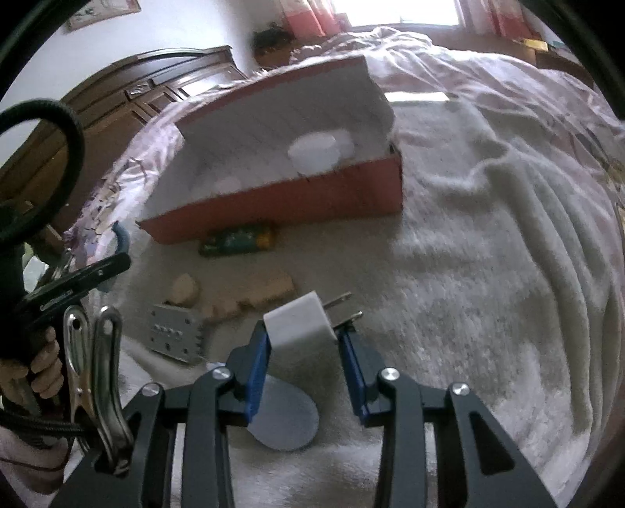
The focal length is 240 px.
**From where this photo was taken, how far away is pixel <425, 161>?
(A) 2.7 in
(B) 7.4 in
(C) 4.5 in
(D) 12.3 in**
B

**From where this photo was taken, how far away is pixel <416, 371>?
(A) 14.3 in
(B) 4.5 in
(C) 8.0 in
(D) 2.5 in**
B

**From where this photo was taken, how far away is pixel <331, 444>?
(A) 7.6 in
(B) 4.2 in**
B

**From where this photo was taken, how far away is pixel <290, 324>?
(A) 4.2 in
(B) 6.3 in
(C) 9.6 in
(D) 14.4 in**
A

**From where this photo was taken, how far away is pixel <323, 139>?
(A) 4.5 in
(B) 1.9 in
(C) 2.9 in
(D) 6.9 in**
D

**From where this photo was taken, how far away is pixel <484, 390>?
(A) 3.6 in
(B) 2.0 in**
A

